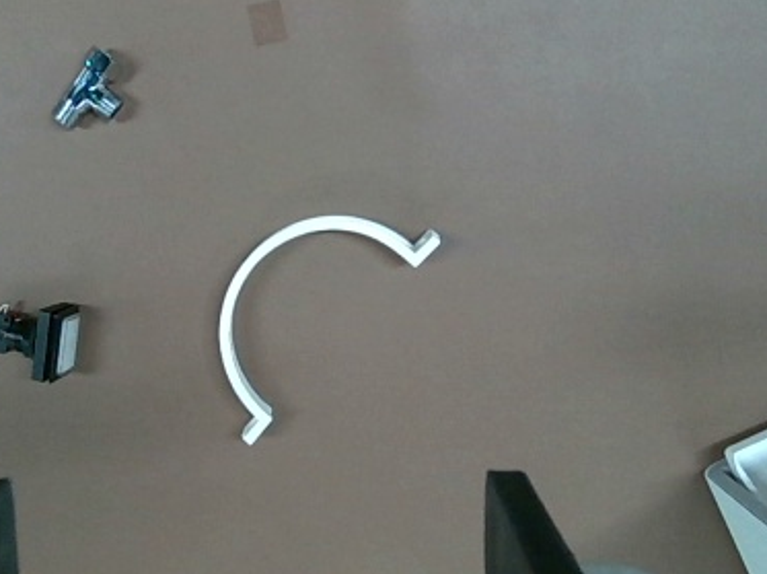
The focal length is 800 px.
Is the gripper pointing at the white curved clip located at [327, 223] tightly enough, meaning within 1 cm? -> Nope.
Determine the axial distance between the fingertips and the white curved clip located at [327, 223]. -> Still 15.7 in.
